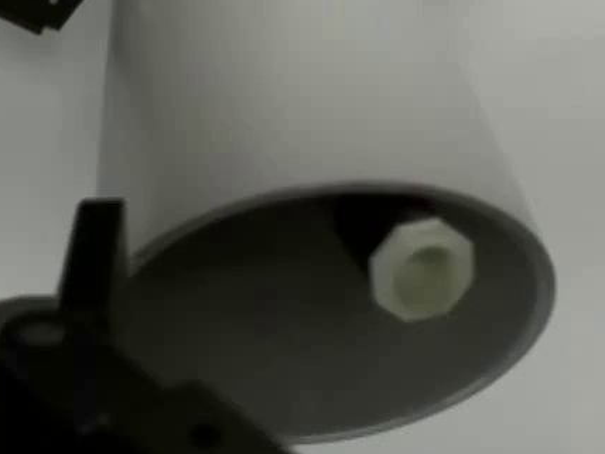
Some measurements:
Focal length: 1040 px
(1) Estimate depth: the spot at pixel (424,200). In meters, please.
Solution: 0.17 meters from the camera.
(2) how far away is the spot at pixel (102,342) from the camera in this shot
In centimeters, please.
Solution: Somewhere near 12 centimeters.
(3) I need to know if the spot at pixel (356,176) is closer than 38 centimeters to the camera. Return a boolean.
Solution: true
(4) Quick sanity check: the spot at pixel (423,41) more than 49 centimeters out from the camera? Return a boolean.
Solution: false
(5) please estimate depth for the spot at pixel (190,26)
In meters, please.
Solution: The depth is 0.20 meters.
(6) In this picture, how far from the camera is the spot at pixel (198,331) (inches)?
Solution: It's roughly 8 inches from the lens.
